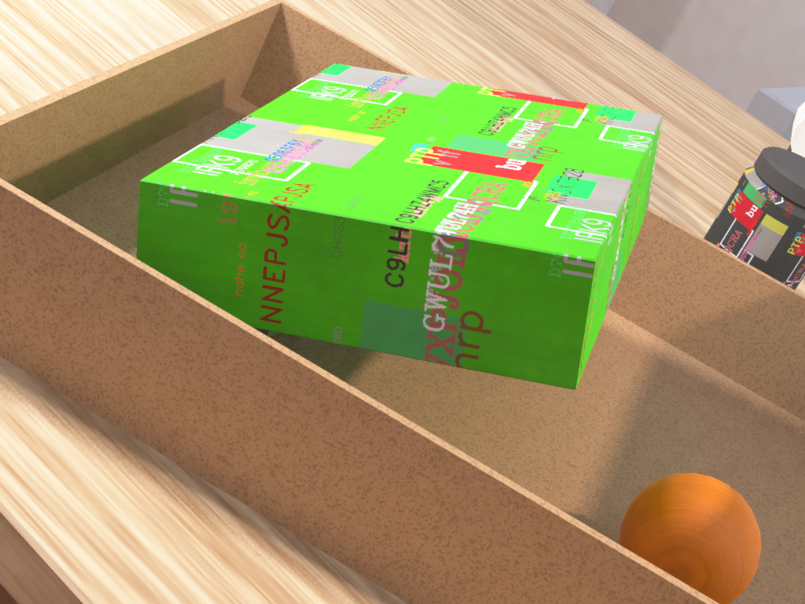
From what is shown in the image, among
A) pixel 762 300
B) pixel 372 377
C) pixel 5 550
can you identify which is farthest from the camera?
pixel 762 300

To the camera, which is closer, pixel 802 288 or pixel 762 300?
pixel 762 300

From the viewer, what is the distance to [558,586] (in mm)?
647

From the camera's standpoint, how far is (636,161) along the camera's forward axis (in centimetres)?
79.8

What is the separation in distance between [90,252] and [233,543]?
0.448 feet

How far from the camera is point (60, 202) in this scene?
2.705ft

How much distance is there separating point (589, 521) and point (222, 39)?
37.2 cm

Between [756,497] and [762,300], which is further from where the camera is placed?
[762,300]

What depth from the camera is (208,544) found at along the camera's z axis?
0.65m

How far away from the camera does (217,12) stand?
46.30 inches

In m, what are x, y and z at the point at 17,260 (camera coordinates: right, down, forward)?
(-0.166, -0.018, 0.673)

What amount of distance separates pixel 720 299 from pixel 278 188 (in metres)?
0.41

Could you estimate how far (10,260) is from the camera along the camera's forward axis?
674 mm

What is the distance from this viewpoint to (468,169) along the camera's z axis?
2.461ft

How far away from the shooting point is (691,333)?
3.317 feet

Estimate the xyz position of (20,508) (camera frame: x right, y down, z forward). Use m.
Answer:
(-0.150, 0.081, 0.614)

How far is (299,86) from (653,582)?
0.38m

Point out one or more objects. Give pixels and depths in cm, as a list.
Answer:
- box (412, 219): 66.4 cm
